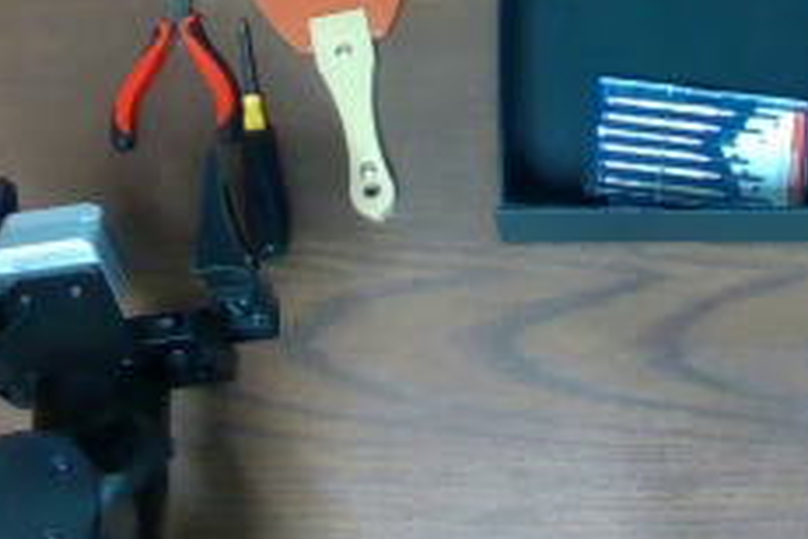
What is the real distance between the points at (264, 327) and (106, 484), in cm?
14.9
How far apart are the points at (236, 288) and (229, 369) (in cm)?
4.3
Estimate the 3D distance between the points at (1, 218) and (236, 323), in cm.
11.9
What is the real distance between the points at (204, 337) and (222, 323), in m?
0.04
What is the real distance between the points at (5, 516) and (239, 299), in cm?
15.2
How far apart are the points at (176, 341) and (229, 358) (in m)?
0.05
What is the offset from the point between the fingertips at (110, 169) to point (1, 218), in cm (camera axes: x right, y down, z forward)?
-4.4, 2.2, -1.7
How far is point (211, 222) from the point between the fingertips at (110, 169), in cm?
7.4
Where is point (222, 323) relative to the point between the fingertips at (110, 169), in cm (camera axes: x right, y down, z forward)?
5.9, 6.9, -2.3
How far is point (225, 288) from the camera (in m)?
0.71
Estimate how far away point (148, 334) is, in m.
0.68
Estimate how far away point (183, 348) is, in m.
0.69
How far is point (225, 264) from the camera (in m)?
0.69
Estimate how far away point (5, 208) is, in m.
0.74
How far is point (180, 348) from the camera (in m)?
0.69
